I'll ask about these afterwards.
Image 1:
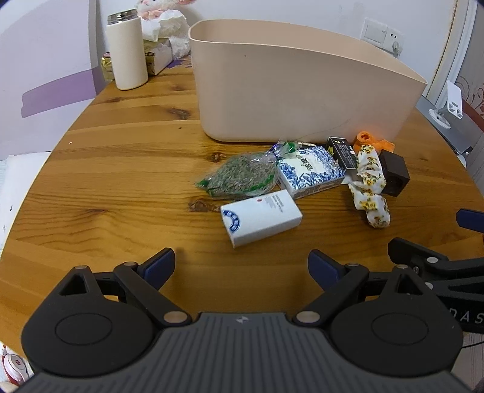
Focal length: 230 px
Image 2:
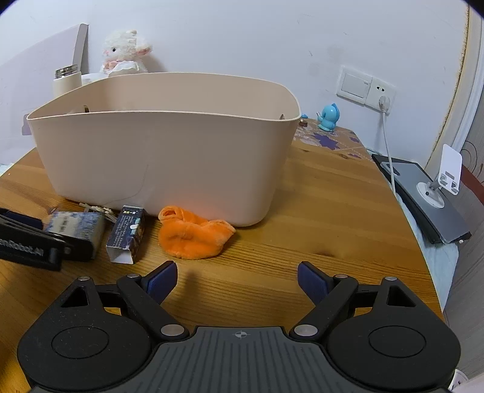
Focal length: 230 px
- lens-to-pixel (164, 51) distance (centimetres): 48.2
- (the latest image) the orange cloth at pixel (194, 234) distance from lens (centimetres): 18.3
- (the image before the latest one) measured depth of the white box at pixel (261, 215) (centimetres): 17.9
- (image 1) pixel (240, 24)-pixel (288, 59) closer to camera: pixel (288, 59)
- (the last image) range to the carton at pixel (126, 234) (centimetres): 17.5
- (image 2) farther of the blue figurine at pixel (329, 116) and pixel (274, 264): blue figurine at pixel (329, 116)
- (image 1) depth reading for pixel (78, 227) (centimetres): 17.3
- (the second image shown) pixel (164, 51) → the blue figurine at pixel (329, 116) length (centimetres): 47.4
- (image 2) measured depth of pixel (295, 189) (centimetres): 29.4
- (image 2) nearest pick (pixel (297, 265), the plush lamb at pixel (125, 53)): pixel (297, 265)
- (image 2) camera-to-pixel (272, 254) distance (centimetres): 21.0
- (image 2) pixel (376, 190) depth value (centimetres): 32.8
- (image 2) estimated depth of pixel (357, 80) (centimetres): 46.3
